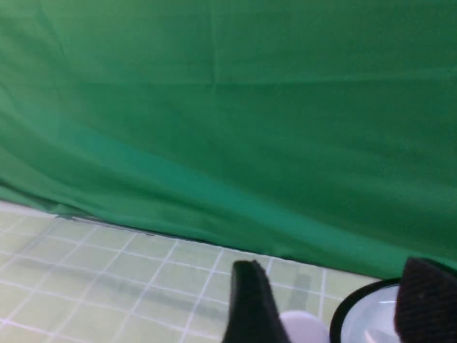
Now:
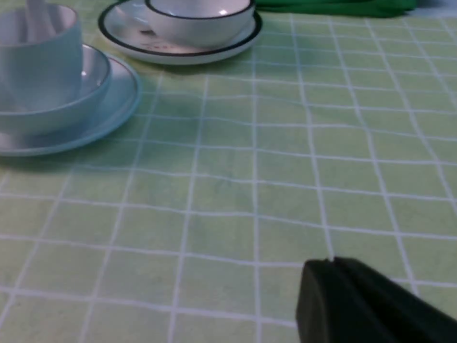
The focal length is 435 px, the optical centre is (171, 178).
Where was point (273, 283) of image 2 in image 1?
out of view
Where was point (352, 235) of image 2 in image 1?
out of view
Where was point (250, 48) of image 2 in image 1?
out of view
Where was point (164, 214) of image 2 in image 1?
out of view
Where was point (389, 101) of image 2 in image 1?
out of view
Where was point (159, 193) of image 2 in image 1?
out of view
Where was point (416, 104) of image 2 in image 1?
out of view
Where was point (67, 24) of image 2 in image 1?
out of view
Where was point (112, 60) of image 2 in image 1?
out of view
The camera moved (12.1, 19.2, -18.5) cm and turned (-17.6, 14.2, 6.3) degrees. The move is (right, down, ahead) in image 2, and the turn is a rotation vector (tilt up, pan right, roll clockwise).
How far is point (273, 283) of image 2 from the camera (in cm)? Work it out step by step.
Same point in image 1: out of view, so can't triangulate
Estimated depth ~ 26.6 cm
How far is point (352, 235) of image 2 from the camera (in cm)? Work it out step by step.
Same point in image 1: out of view, so can't triangulate
Estimated depth ~ 29.6 cm
